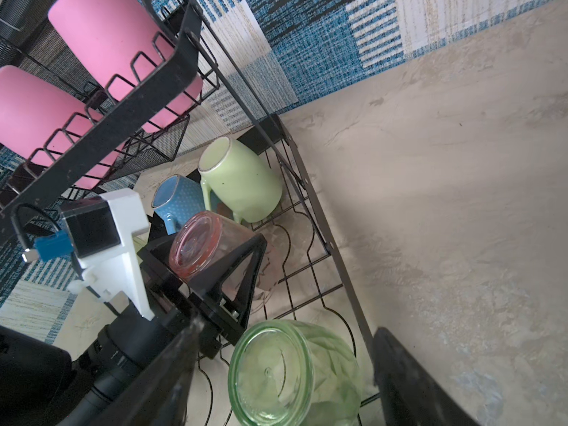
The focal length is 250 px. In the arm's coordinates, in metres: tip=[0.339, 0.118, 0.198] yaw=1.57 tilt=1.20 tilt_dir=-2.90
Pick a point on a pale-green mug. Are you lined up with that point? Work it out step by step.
Pale-green mug: pixel (236, 174)
Where the gripper would land if it went straight down: (391, 385)
Gap right in the picture ~ -0.116 m
Gap up in the picture ~ 0.203 m
Picture right, in the arm's axes = (cos(yaw), sin(yaw)) = (cos(1.57), sin(1.57)) = (0.001, 1.000)
Picture up, in the arm's axes = (-sin(yaw), cos(yaw)) = (-1.000, 0.001)
Move = gap right * picture right + gap up * picture up = -0.116 * (0.001, 1.000) + 0.203 * (-1.000, 0.001) = (-0.203, -0.116) m
Goal = tip + move = (0.339, 0.118) + (-0.203, -0.116) = (0.136, 0.002) m
Distance to move = sqrt((-0.203)**2 + (-0.116)**2) = 0.234 m
Lined up (within 0.02 m)? 0.234 >= 0.02, so no
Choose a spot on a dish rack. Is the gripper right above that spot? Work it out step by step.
Dish rack: pixel (297, 224)
Where the gripper would land if it went straight down: (391, 385)
Gap right in the picture ~ -0.081 m
Gap up in the picture ~ 0.177 m
Picture right, in the arm's axes = (cos(yaw), sin(yaw)) = (cos(1.57), sin(1.57)) = (0.001, 1.000)
Picture up, in the arm's axes = (-sin(yaw), cos(yaw)) = (-1.000, 0.001)
Move = gap right * picture right + gap up * picture up = -0.081 * (0.001, 1.000) + 0.177 * (-1.000, 0.001) = (-0.177, -0.081) m
Goal = tip + move = (0.339, 0.118) + (-0.177, -0.081) = (0.162, 0.037) m
Distance to move = sqrt((-0.177)**2 + (-0.081)**2) = 0.195 m
Lined up (within 0.02 m)? 0.195 >= 0.02, so no
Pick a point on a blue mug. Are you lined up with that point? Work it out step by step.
Blue mug: pixel (177, 200)
Where the gripper would land if it went straight down: (391, 385)
Gap right in the picture ~ -0.200 m
Gap up in the picture ~ 0.187 m
Picture right, in the arm's axes = (cos(yaw), sin(yaw)) = (cos(1.57), sin(1.57)) = (0.001, 1.000)
Picture up, in the arm's axes = (-sin(yaw), cos(yaw)) = (-1.000, 0.001)
Move = gap right * picture right + gap up * picture up = -0.200 * (0.001, 1.000) + 0.187 * (-1.000, 0.001) = (-0.187, -0.200) m
Goal = tip + move = (0.339, 0.118) + (-0.187, -0.200) = (0.152, -0.082) m
Distance to move = sqrt((-0.187)**2 + (-0.200)**2) = 0.274 m
Lined up (within 0.02 m)? 0.274 >= 0.02, so no
